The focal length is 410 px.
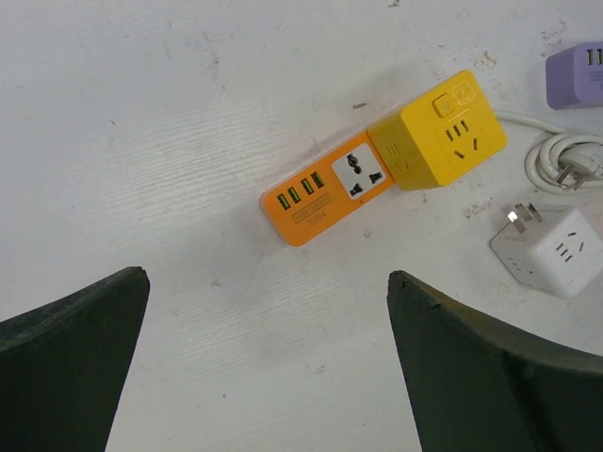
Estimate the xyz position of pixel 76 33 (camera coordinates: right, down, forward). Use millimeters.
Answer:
(-175, -150, 308)

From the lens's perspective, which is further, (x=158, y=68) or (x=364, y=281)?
(x=364, y=281)

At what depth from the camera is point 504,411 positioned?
0.073 meters

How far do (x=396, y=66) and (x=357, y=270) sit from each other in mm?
180

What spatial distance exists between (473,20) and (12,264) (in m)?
0.439

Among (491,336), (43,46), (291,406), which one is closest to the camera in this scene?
(491,336)

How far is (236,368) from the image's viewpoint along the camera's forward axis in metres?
0.348

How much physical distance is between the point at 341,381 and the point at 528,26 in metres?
0.360

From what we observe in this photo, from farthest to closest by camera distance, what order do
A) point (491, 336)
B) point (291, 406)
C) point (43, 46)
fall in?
point (291, 406)
point (43, 46)
point (491, 336)

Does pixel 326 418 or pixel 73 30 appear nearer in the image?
pixel 73 30

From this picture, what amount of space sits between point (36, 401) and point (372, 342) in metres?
0.319

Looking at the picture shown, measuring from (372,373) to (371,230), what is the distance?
0.426 ft

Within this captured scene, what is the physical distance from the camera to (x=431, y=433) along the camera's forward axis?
0.349 ft

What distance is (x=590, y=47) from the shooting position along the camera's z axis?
0.353 meters

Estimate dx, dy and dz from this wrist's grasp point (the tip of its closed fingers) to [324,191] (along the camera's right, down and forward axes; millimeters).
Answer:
(31, -45, 171)

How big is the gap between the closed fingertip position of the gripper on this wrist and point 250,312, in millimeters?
208

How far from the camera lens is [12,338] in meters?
0.079

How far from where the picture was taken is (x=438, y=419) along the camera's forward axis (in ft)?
0.336

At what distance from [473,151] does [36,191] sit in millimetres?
326

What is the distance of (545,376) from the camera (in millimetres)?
62

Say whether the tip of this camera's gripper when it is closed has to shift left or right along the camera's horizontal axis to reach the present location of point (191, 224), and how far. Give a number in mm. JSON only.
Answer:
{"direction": "left", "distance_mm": 78}

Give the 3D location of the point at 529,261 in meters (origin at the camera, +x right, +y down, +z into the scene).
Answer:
(0.184, 0.029, 0.335)

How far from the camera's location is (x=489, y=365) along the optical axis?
0.255ft

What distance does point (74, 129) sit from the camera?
1.025 ft

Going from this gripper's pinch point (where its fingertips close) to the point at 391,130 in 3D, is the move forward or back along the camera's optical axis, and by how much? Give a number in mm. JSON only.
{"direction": "forward", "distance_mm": 137}

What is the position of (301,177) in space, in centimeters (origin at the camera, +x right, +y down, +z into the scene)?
(-0.1, -3.7, 31.6)

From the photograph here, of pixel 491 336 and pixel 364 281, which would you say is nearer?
pixel 491 336
